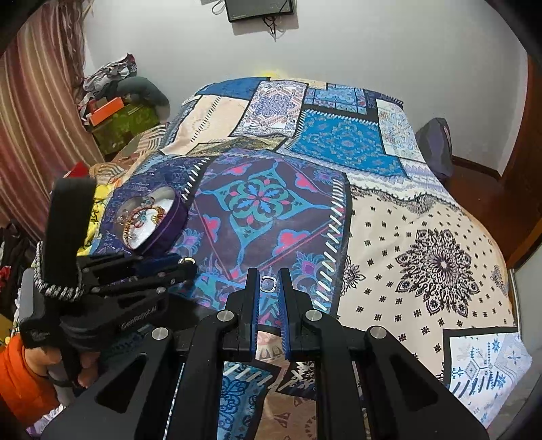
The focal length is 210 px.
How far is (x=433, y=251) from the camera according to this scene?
0.151m

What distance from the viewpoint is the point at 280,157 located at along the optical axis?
1.002 feet

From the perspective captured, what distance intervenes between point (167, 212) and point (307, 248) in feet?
0.537

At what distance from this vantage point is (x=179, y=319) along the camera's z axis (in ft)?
0.576

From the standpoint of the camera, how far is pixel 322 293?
0.187 metres

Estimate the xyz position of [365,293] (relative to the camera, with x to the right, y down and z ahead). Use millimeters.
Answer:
(93, 64, 170)

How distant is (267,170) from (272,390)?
0.251 meters

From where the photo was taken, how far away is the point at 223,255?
219 mm

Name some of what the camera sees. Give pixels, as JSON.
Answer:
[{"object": "silver ring", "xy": [268, 283]}]

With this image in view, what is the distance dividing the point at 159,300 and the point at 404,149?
0.575m

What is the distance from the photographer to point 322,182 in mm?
259

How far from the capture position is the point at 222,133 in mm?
524

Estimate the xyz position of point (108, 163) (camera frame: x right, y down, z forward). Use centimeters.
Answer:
(-77.5, -29.8, 79.4)

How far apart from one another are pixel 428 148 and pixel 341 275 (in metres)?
1.329

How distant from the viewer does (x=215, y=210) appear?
0.801 feet

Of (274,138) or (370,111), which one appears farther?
(370,111)

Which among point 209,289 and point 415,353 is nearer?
point 415,353

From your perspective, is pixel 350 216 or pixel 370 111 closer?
pixel 350 216
